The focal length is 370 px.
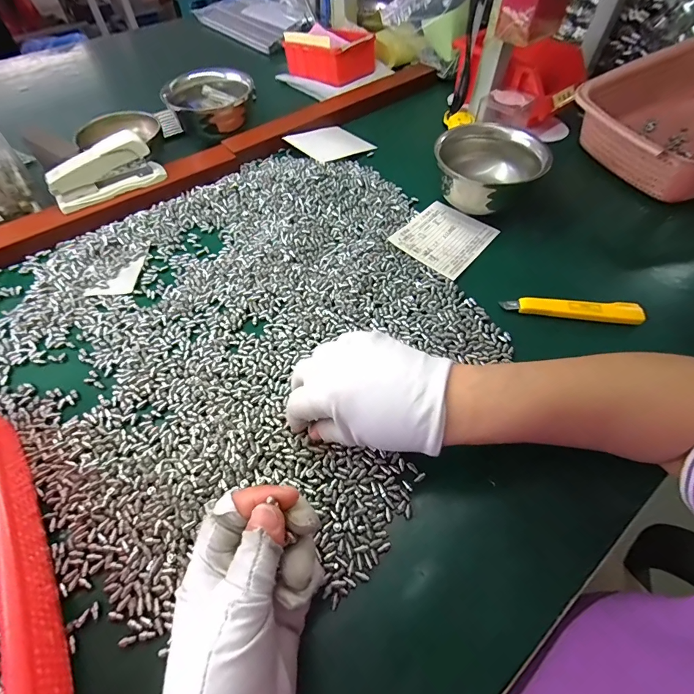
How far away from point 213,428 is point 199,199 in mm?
307

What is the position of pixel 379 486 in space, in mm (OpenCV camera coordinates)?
(25, 105, 278)

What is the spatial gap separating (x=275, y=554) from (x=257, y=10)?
1.05 metres

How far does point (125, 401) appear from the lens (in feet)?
1.06

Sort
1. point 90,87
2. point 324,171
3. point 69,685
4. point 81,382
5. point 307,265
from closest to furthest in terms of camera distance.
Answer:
point 69,685
point 81,382
point 307,265
point 324,171
point 90,87

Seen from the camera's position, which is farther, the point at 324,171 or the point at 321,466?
the point at 324,171

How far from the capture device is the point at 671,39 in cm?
59.2

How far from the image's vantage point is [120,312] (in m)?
0.38

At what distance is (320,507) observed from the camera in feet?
0.88

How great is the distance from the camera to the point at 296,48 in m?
0.62

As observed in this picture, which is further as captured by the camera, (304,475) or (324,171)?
(324,171)

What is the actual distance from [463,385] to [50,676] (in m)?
0.28

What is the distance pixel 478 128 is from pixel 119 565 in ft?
1.78

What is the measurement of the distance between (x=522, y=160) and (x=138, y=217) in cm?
46.7

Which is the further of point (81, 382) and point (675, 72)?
point (675, 72)

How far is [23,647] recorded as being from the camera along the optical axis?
0.17 meters

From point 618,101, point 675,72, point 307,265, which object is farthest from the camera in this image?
point 675,72

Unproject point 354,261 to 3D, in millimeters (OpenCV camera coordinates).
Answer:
(8, -93, 404)

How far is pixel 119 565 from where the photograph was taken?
251 mm

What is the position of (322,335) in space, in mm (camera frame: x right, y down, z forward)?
(-24, -11, 357)

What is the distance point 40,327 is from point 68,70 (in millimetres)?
657

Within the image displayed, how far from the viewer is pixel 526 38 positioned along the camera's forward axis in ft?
1.43

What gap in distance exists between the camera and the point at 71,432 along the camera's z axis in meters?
0.30
